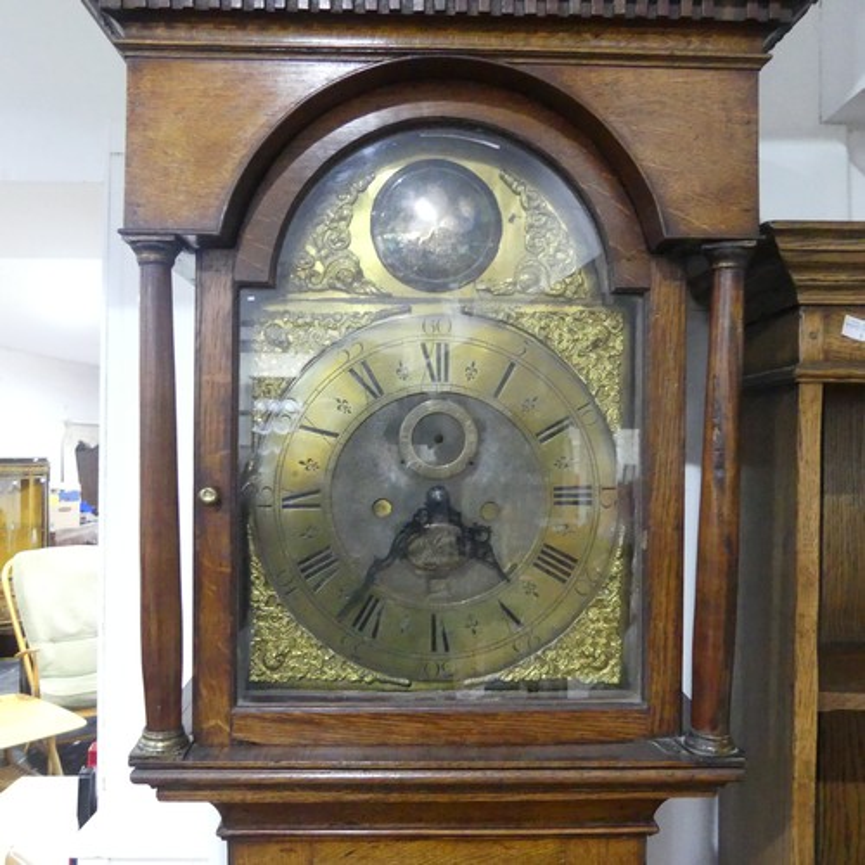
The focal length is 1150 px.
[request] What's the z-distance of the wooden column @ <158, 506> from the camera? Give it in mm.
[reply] about 908 mm
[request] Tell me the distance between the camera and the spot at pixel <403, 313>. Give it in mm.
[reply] about 957 mm
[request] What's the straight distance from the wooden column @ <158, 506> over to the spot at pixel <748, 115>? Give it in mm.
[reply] about 560 mm
